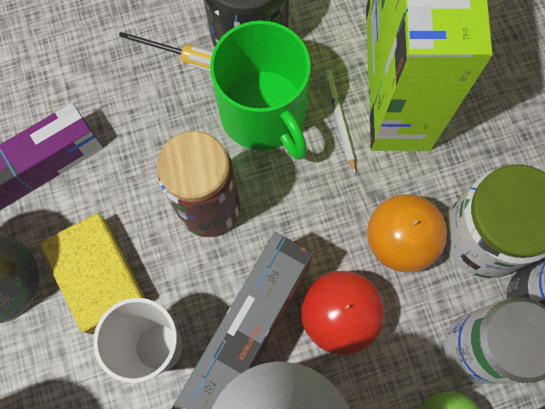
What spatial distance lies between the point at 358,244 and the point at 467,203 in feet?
0.403

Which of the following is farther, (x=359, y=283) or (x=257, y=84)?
(x=257, y=84)

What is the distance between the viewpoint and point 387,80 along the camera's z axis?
57.1 centimetres

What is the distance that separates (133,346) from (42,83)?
30.3 centimetres

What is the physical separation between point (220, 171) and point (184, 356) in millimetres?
201

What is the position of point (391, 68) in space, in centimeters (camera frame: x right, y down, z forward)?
(10.2, -11.6, 55.0)

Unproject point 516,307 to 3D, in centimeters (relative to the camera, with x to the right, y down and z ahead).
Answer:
(19.2, 8.1, 50.4)

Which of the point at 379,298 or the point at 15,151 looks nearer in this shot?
the point at 379,298

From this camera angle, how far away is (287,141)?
2.111 ft

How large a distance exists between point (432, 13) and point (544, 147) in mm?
262

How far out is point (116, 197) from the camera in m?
0.658

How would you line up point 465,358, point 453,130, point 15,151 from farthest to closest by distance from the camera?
point 453,130
point 15,151
point 465,358

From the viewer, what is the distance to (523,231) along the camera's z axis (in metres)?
0.539

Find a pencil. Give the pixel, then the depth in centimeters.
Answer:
[340,118], 67.1 centimeters

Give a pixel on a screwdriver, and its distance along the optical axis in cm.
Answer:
(187,53), 67.9 cm

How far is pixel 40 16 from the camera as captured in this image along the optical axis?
0.716m

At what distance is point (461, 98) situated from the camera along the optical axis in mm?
546

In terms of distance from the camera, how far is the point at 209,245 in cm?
64.4

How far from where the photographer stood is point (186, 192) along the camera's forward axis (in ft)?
1.686
